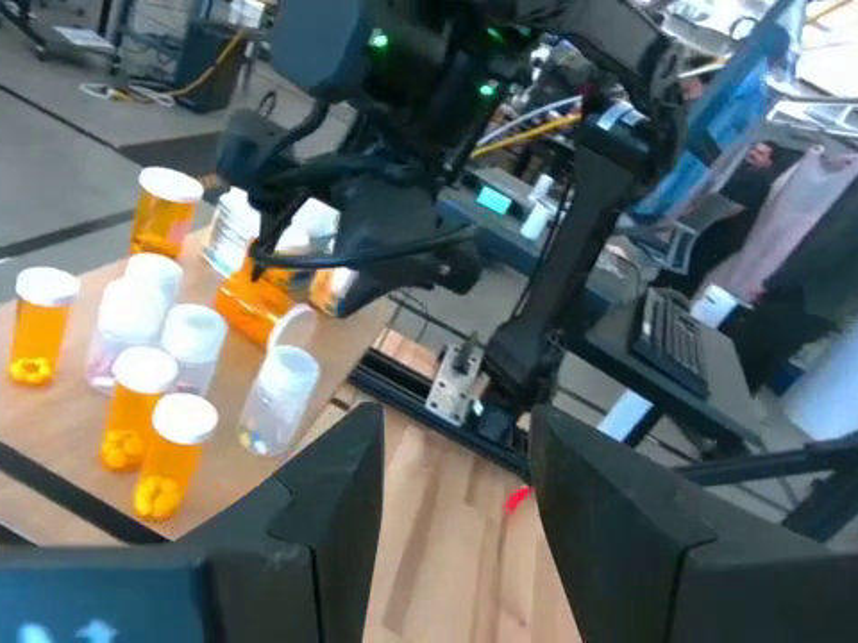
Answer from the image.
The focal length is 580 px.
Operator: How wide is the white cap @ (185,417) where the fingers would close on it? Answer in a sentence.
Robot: The white cap @ (185,417) has a width of 2.7 centimetres.
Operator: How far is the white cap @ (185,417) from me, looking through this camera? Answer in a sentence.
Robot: From where the picture was taken, the white cap @ (185,417) is about 25.4 centimetres away.
